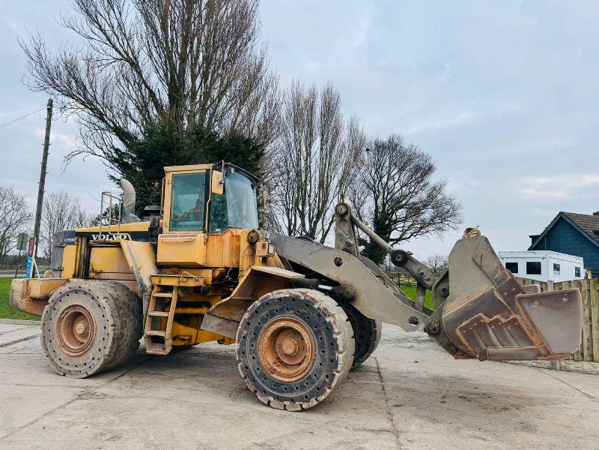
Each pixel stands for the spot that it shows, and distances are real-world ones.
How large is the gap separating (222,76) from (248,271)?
14296 mm

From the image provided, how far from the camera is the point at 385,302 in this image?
18.2 ft

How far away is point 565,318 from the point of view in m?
4.37

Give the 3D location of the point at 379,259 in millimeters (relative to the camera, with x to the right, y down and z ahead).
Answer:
(5115, 2165, 29297)

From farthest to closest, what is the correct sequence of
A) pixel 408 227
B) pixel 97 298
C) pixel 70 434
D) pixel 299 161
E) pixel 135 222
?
pixel 408 227 > pixel 299 161 > pixel 135 222 > pixel 97 298 > pixel 70 434

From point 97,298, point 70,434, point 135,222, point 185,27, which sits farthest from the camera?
point 185,27

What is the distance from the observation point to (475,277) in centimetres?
492

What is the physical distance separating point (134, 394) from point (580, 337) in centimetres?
486

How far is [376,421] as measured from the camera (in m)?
4.72

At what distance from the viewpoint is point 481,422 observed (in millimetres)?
4770

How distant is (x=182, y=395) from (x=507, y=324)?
3749 millimetres

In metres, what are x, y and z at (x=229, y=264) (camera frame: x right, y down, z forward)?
(-0.95, 0.53, 6.24)

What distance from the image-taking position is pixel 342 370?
481 centimetres

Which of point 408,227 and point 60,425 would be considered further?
point 408,227

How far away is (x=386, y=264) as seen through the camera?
34969 millimetres

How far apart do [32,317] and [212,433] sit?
10.6 metres

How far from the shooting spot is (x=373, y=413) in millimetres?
4988

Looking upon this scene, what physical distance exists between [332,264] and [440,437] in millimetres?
2352

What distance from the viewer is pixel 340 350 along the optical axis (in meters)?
4.82

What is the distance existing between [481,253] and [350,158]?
67.9 feet

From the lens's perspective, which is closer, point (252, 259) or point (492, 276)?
point (492, 276)

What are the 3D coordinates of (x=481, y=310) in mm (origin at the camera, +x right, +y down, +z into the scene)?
(1832, 865, 4652)

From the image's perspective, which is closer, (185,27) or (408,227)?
(185,27)
